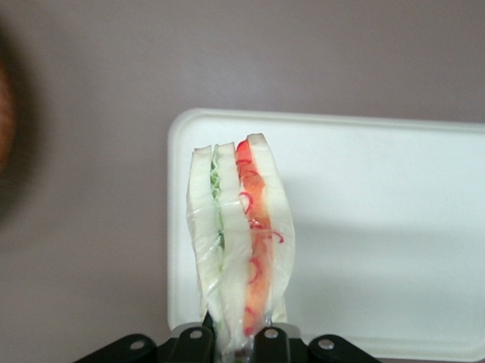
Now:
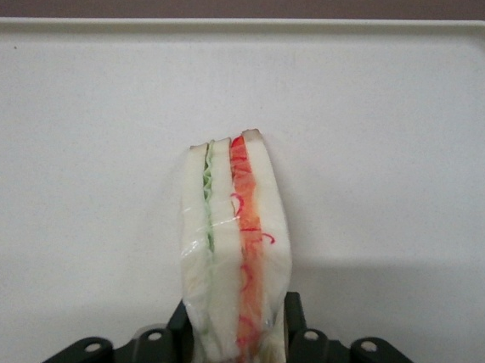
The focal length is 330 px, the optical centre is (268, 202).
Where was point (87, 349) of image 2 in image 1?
on the gripper
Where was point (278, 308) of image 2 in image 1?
moved
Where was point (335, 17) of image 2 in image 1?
[421, 117]
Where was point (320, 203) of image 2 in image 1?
[398, 228]
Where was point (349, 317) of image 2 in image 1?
[407, 293]
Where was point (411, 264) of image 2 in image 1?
[447, 266]
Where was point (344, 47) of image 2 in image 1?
[424, 136]
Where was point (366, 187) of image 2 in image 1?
[427, 220]
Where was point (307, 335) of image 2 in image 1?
on the gripper
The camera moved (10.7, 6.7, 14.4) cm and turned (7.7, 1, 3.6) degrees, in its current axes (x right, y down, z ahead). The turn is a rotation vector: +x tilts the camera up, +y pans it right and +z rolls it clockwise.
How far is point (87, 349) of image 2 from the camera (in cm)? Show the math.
In image 1: it moves with the camera, so can't triangulate
Estimated depth ≈ 10.5 cm
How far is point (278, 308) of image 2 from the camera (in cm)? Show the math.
In image 1: it moved, so can't triangulate
Estimated depth ≈ 13.5 cm
